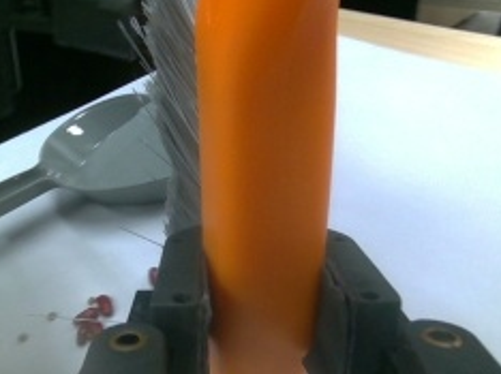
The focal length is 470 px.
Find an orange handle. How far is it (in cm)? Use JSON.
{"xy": [266, 20], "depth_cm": 6.5}
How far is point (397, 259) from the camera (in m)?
0.255
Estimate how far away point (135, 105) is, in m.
0.465
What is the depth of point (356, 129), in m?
0.357
